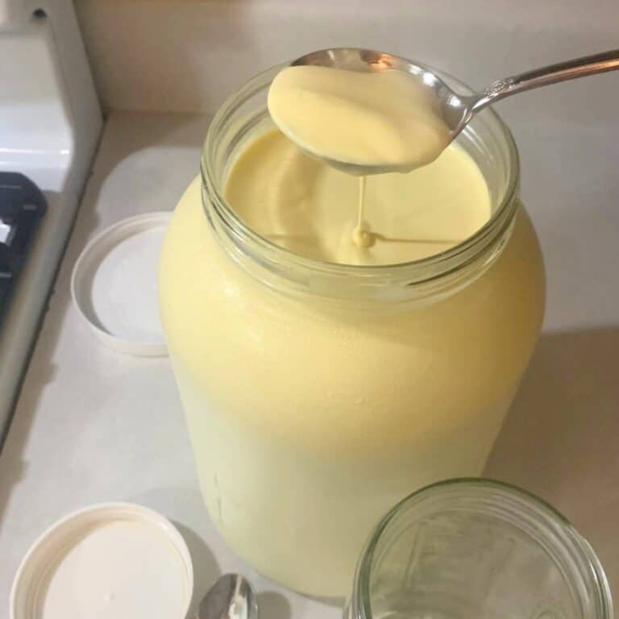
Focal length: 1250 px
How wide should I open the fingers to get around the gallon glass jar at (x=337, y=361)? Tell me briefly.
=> Somewhere near 14.1 cm.
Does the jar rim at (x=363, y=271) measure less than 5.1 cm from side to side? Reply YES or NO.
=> NO
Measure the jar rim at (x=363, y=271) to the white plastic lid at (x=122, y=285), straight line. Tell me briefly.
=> Around 30.1 cm.
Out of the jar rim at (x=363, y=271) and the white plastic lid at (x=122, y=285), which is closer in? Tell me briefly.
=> The jar rim, by the look of it.
